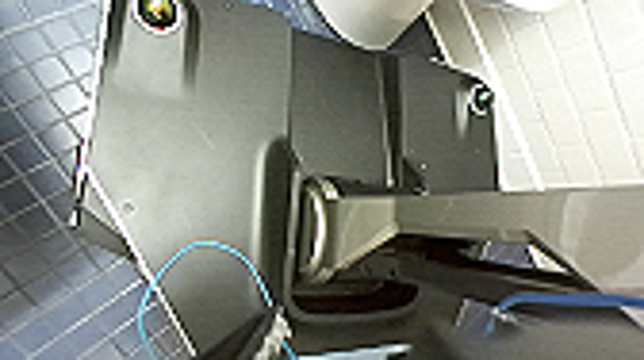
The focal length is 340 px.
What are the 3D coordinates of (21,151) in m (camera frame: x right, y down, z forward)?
(-0.498, -0.065, 0.574)

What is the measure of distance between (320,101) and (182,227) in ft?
0.917

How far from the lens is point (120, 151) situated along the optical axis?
0.373 metres

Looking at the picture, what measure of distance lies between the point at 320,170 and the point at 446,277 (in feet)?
0.908

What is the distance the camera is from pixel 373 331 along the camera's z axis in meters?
0.476

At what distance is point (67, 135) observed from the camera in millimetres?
602

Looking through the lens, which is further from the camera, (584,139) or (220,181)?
(584,139)

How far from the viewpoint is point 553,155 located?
33.79 inches

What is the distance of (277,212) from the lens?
1.367ft

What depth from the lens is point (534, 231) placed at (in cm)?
19.6

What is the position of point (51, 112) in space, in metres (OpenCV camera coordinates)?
(-0.461, -0.134, 0.593)

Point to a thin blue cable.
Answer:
[205, 243]

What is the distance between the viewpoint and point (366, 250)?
1.065ft

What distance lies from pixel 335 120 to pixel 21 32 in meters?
0.554

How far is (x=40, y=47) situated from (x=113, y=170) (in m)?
0.408

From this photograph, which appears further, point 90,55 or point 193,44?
point 90,55

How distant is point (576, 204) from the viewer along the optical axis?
0.584 ft

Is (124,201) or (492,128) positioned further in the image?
(492,128)
